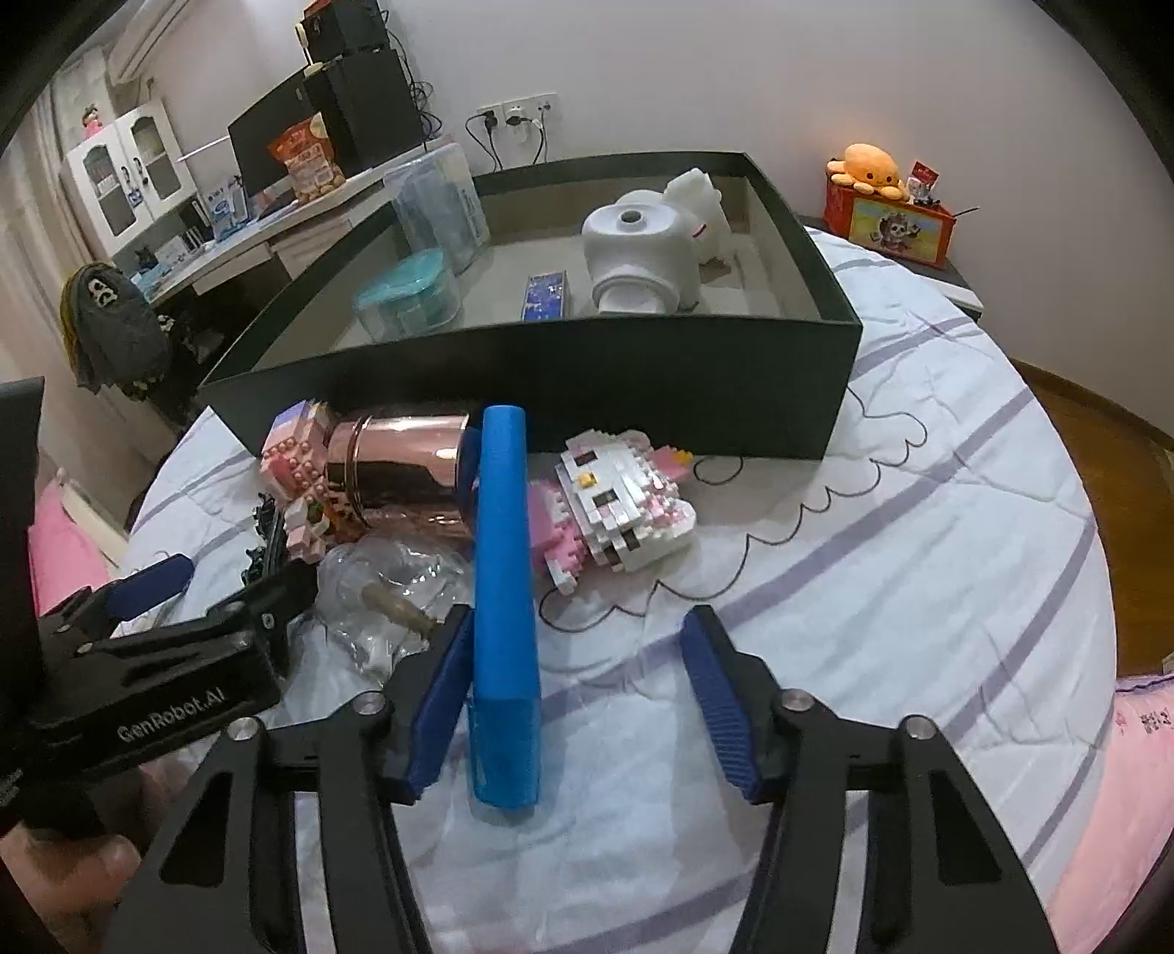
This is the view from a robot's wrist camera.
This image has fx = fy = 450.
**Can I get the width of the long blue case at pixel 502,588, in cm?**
Around 1.4 cm.

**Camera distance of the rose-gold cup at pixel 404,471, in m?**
Around 0.124 m.

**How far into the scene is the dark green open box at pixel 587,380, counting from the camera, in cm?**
Around 13.2 cm.

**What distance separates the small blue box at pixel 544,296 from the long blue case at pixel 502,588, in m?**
Around 0.154 m.

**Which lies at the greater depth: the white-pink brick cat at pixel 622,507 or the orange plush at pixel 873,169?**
The orange plush.

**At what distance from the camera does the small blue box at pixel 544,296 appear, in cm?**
Around 20.0 cm.

